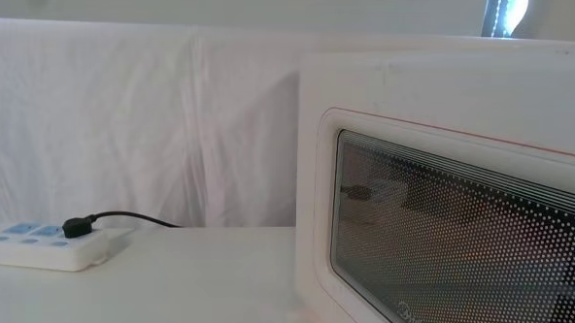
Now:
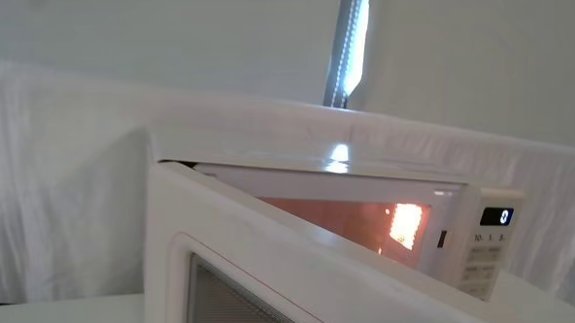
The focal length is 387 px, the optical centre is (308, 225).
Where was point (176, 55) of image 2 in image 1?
[326, 13]
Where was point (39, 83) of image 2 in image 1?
[215, 39]
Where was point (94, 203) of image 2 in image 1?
[257, 144]
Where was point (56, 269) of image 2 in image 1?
[228, 204]
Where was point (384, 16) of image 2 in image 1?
out of view
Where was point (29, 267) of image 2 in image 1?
[208, 201]
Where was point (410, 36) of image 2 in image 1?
out of view
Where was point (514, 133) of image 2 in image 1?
out of view
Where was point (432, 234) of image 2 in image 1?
out of view
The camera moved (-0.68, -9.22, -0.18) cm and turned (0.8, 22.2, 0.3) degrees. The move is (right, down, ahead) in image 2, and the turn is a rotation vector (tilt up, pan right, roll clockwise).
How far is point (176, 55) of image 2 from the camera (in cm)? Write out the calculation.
In image 1: (326, 13)
Lens distortion: small
With the camera's turn undone = (326, 13) rotated by (-0.8, -22.2, -0.3) degrees = (170, 8)
Shift in y = 8 − 55 = -47 px
Pixels from centre = 8 − 225 = -217 px
Depth = (focal length × move down − pixels from centre × move ahead) ÷ shift = (387 × (-9.22) − (-217) × (-0.18)) ÷ (-47) = (-3568.14 − 39.06) ÷ (-47) = -3607.2 ÷ (-47) = 76.7 cm
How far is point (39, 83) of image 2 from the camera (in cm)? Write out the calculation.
In image 1: (215, 39)
Lens distortion: small
With the camera's turn undone = (215, 39) rotated by (-0.8, -22.2, -0.3) degrees = (30, 11)
Shift in y = 11 − 83 = -72 px
Pixels from centre = 11 − 225 = -214 px
Depth = (focal length × move down − pixels from centre × move ahead) ÷ shift = (387 × (-9.22) − (-214) × (-0.18)) ÷ (-72) = (-3568.14 − 38.52) ÷ (-72) = -3606.66 ÷ (-72) = 50.1 cm
